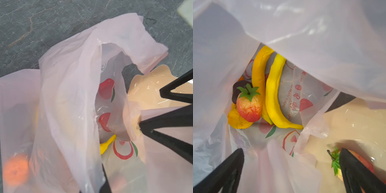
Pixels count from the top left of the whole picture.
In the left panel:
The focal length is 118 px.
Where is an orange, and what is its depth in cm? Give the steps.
Position in the image: (15, 169)
Edges: (2, 170), (28, 169)
Apparent span = sqrt((28 - 2)**2 + (170 - 169)**2) = 26 px
True span ~ 5.7 cm
Distance from the camera = focal length * true span / apparent span = 118 * 5.7 / 26 = 25.9 cm
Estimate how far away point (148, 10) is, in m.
0.44
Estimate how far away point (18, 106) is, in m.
0.30
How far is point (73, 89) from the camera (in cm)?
8.2
